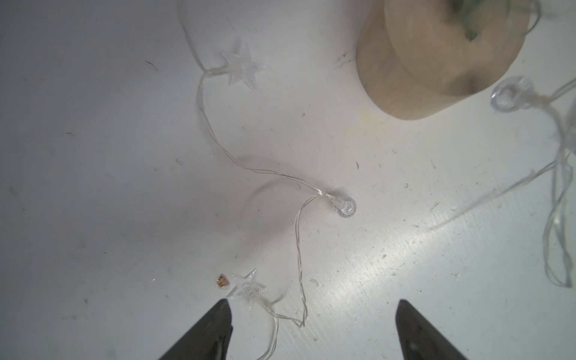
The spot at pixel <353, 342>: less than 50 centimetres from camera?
Yes
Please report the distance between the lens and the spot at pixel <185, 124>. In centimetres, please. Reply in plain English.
The depth of the spot at pixel <185, 124> is 16.6 centimetres.
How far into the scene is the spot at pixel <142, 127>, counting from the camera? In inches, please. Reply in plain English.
The camera is separated from the spot at pixel <142, 127> by 6.4 inches.
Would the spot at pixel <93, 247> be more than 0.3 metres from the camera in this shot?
No
